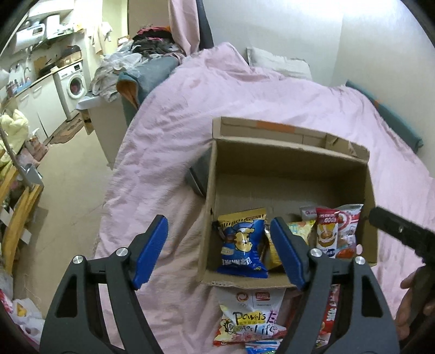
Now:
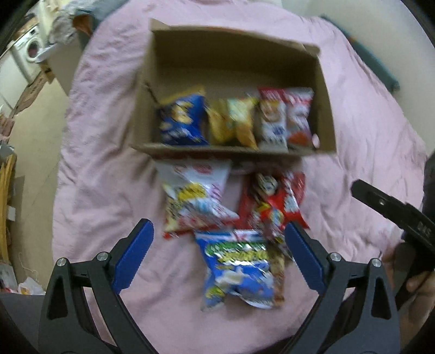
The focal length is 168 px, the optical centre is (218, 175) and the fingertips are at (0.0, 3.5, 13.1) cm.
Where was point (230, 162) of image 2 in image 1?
[285, 288]
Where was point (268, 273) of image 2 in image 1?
out of view
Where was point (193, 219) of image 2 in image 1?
[248, 336]
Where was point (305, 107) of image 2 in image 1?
[355, 223]
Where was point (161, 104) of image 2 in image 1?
[219, 221]
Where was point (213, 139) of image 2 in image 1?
[270, 263]
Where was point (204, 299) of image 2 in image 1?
out of view
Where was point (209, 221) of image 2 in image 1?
[263, 337]
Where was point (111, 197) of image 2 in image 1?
[160, 304]
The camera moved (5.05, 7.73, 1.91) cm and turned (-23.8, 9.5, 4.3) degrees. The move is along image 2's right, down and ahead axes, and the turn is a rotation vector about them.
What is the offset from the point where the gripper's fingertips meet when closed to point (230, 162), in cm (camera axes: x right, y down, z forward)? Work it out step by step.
Same point in image 1: (285, 288)
Lens distortion: too large to triangulate
Estimated depth ≈ 22.5 cm
Right of the camera = (x - centre x) * depth / focal length = (230 - 218) * 22.5 / 168 = 1.6 cm
Down from the camera = (y - centre y) * depth / focal length = (162 - 175) * 22.5 / 168 = -1.7 cm
From the fingertips = (right, down, depth) - fingertips = (1.6, -1.7, 22.5) - (0.0, 3.5, 13.1) = (1.6, -5.2, 9.4) cm
If I closed now, would that point be between the fingertips? no
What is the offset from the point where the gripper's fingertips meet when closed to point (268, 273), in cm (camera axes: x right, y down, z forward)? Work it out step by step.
Same point in image 1: out of view, so can't triangulate
Estimated depth ≈ 16.2 cm
Right of the camera ≈ 5.7 cm
Down from the camera ≈ 11.2 cm
From the fingertips = (right, down, depth) - fingertips = (5.7, 11.2, 16.2) - (0.0, 3.5, 13.1) = (5.7, 7.7, 3.1) cm
If I closed now, would that point be between the fingertips? no
